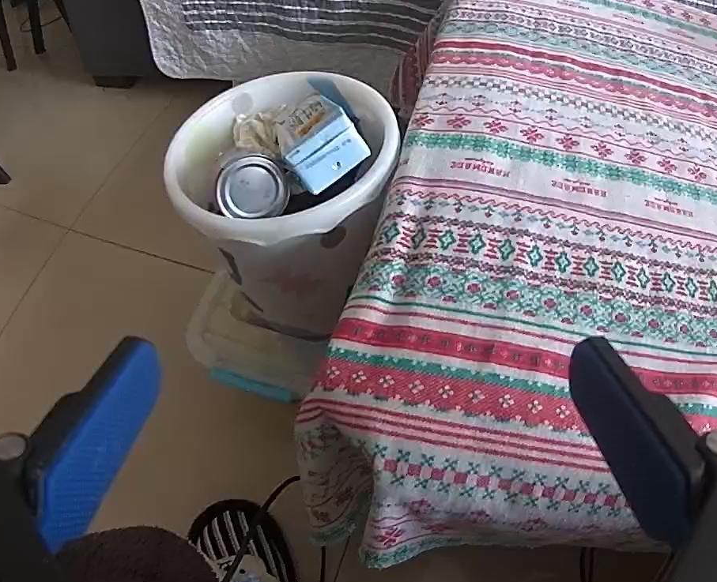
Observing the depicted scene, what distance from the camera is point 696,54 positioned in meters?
0.400

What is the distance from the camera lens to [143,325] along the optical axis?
62.9cm

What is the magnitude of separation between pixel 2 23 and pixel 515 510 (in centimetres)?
155.1

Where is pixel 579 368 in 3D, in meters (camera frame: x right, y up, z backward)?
(0.050, -0.019, -0.103)

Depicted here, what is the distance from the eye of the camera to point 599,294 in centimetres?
25.5

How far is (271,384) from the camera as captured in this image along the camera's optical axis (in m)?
0.448

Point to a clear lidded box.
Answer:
(250, 350)

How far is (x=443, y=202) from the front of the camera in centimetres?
30.1

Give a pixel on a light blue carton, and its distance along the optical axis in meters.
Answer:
[322,148], 0.305 meters

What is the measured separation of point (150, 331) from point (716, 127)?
2.301 ft

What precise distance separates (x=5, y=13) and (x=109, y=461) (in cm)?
217.7

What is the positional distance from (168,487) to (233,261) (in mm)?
323

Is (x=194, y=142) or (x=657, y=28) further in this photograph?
(x=657, y=28)

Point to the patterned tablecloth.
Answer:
(661,223)

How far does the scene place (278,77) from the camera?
1.329 ft

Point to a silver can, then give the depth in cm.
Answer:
[251, 188], 32.3 cm

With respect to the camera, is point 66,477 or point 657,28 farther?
point 657,28

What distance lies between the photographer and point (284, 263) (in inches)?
13.79

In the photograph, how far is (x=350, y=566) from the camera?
18.69 inches

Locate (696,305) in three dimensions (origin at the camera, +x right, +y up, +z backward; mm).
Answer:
(205, -18, -246)

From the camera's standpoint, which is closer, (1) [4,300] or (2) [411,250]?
(2) [411,250]
